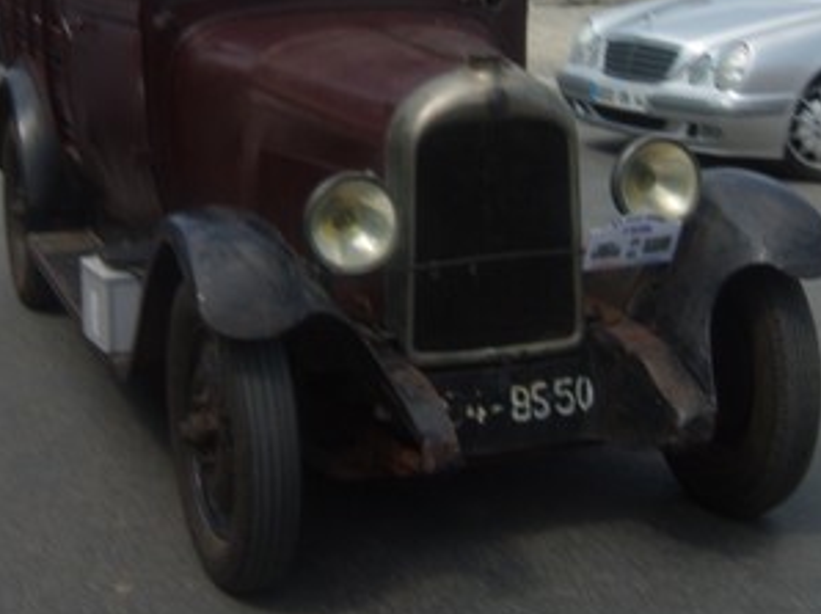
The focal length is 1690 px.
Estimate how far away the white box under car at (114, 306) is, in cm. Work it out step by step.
Opposite edges: (110, 264), (106, 355)
Real span ≈ 26.4 cm
Span in the image = √((110 − 106)² + (355 − 264)²) = 91 px
Distance = focal length × real span / span in the image = 1690 × 26.4 / 91 = 490.3 cm
